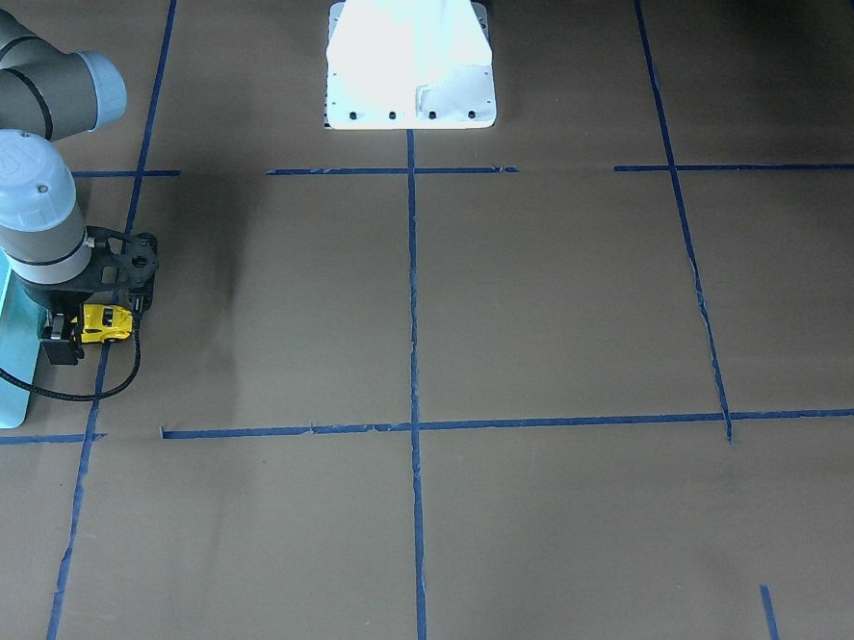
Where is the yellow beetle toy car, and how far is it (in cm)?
(102, 322), 84.0 cm
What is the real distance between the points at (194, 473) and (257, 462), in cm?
7.5
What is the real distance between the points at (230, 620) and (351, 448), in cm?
23.0
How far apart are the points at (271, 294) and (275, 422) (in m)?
0.181
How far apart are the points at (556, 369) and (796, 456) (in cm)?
32.0
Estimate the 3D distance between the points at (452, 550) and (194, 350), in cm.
41.5
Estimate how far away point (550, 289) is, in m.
0.922
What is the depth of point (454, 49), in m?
1.060
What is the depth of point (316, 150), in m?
1.007
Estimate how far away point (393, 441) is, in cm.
82.0
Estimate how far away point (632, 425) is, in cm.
84.7
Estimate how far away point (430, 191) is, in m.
0.974
